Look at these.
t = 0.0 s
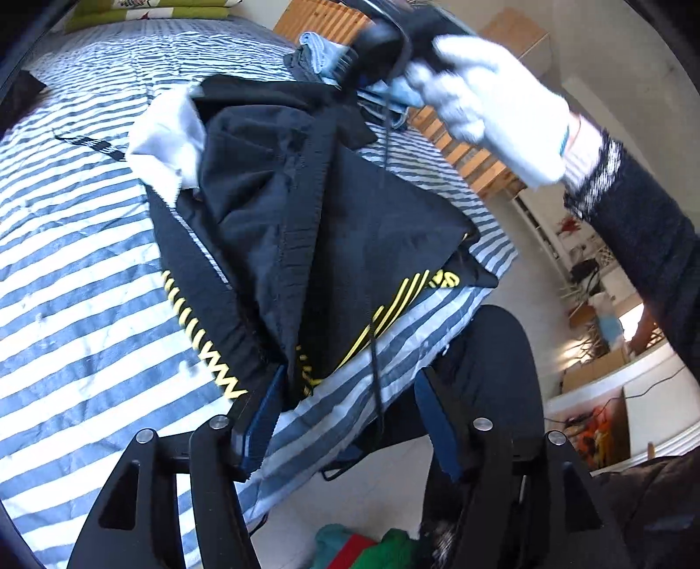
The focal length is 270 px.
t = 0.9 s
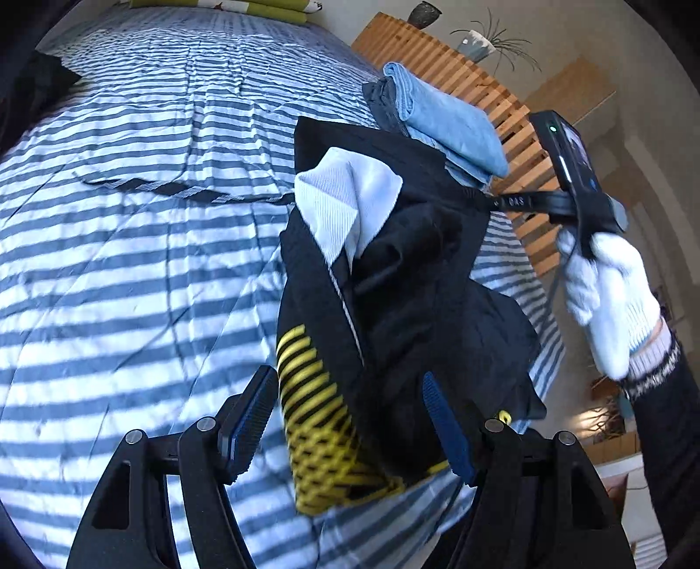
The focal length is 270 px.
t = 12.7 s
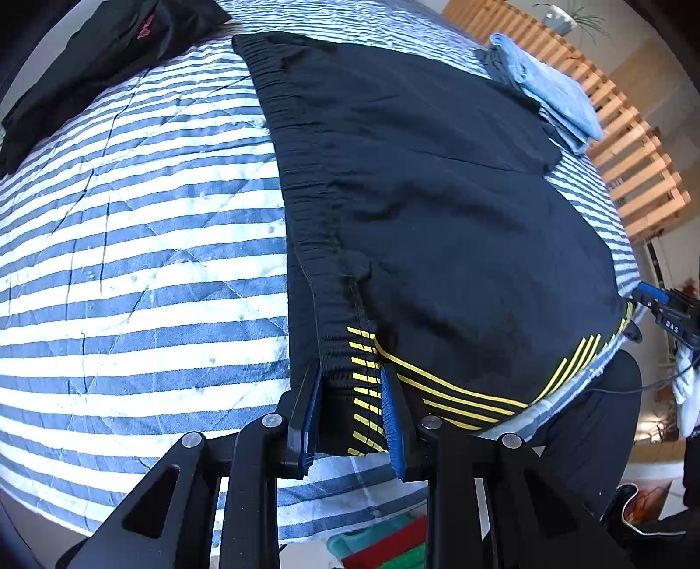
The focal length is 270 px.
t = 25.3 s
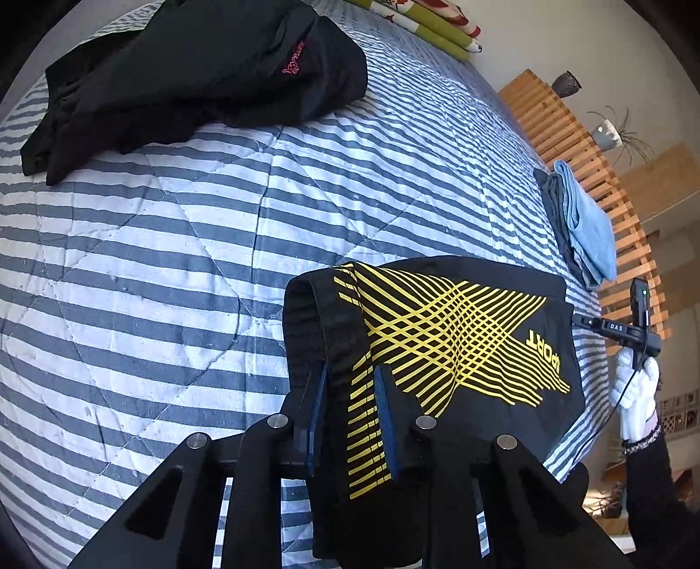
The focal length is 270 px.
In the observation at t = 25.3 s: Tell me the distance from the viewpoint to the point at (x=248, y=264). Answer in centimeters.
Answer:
Close to 15.4 centimetres.
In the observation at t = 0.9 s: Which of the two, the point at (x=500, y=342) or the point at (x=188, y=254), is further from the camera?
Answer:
I think the point at (x=500, y=342).
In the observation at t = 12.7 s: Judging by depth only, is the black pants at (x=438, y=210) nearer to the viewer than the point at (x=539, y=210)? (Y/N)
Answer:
Y
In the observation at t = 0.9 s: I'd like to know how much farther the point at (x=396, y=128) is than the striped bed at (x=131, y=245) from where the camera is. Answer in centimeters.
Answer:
About 24.6 centimetres further away.
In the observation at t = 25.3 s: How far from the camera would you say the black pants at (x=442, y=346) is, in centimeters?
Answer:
About 17.4 centimetres.
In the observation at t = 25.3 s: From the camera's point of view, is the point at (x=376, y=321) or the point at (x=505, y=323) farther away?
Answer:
My answer is the point at (x=505, y=323).
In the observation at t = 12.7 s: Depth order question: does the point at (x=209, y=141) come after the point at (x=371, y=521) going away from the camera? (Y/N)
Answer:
Y
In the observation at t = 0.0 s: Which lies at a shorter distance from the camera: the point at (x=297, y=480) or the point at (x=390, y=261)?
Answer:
the point at (x=297, y=480)
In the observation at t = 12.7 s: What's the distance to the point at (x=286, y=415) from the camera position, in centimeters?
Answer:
I'd estimate 8.2 centimetres.
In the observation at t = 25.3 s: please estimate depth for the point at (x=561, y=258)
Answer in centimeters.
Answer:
44.7 centimetres from the camera.
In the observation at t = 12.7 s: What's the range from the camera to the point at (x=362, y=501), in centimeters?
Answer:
It's 10.4 centimetres away.
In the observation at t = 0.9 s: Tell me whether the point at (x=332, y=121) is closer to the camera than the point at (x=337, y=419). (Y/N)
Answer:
N
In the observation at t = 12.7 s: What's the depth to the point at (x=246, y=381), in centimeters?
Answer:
Somewhere near 11.7 centimetres.
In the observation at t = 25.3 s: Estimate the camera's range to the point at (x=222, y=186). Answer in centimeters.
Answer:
Maybe 15.8 centimetres.
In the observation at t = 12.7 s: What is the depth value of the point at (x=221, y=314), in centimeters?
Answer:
Estimated at 12.2 centimetres.
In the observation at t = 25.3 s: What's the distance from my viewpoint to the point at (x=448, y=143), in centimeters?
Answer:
Approximately 33.1 centimetres.
